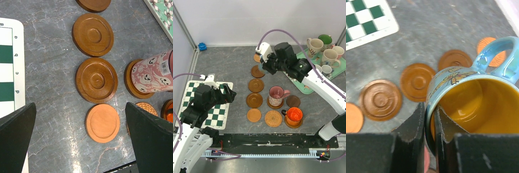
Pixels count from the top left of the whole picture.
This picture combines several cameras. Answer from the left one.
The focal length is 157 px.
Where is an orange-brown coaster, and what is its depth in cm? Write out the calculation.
Pixel: (102, 123)
Edges: (102, 103), (102, 143)
Size in the image = 143 - 103 = 40 px
Actual size ≈ 8.9 cm
Distance = focal length * actual size / size in the image = 157 * 8.9 / 40 = 34.9 cm
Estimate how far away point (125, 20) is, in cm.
43.7
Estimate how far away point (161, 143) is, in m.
0.083
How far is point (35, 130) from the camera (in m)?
0.311
